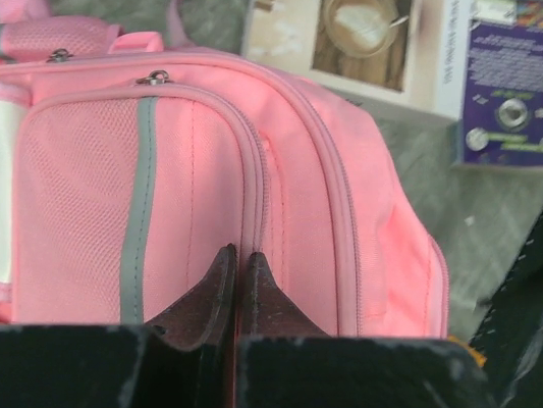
How far off is pixel [197, 265] from whoever took this picture? Roughly is fine. Tell me briefly.
Depth: 152 mm.
Q: distance between pixel [125, 147] and pixel [539, 83]? Roughly is fine. Tell me briefly.
It comes to 474 mm.
How far into the scene is pixel [221, 261], counting from the camera? Roughly is fine. Tell me briefly.
The camera is 127 mm from pixel [221, 261].
